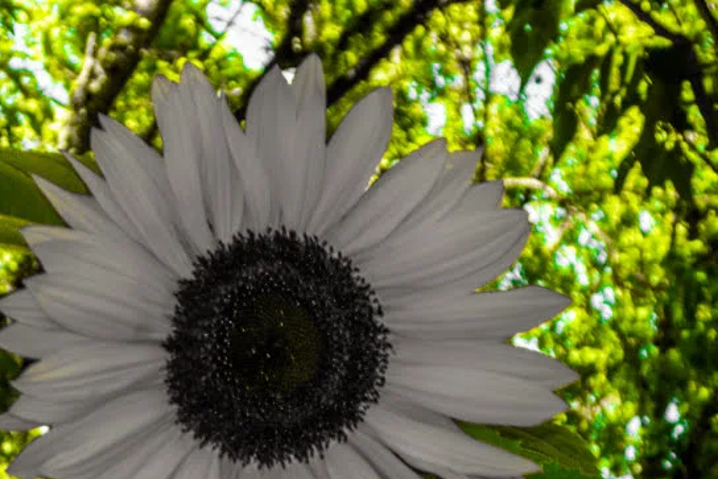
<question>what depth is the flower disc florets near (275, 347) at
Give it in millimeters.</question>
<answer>440 mm.</answer>
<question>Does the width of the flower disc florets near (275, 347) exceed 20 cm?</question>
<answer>No.</answer>
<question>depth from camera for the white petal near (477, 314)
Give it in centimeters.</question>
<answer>40.1 cm.</answer>
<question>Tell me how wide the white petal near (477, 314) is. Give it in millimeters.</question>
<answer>14 mm.</answer>
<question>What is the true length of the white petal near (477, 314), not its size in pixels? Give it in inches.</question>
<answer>2.2 in.</answer>
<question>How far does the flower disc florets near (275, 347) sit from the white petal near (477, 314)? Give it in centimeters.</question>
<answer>7.3 cm.</answer>
